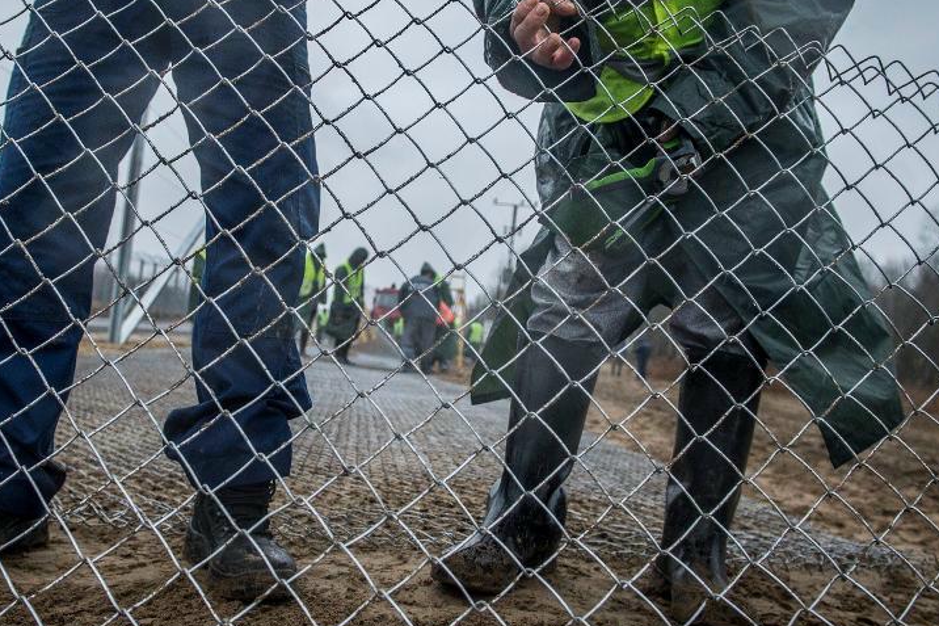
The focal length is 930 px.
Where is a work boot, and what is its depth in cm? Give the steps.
Position in the image: (708, 488)
Edge pixels: (693, 625), (723, 357)
Apparent size = √((723 − 693)² + (625 − 357)²) = 270 px
True size ≈ 39.9 cm
Depth = focal length × true size / apparent size = 930 × 39.9 / 270 = 137.4 cm
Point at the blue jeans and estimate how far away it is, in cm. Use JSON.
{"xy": [75, 209], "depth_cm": 138.5}
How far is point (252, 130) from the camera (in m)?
1.378
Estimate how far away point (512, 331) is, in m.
1.508
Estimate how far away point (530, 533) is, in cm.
140.4
